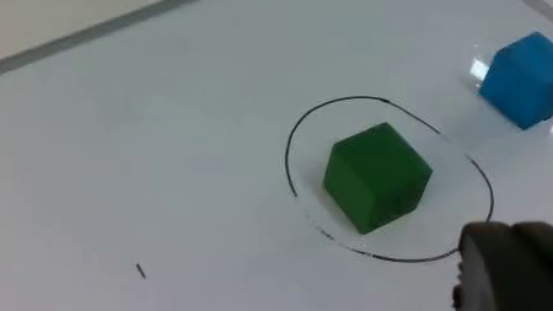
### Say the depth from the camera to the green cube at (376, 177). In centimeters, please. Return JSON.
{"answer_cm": 50.1}

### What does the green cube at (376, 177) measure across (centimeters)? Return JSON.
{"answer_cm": 6.8}

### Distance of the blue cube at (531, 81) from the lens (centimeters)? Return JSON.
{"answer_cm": 57.7}

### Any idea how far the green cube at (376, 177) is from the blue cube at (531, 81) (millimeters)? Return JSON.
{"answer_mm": 165}

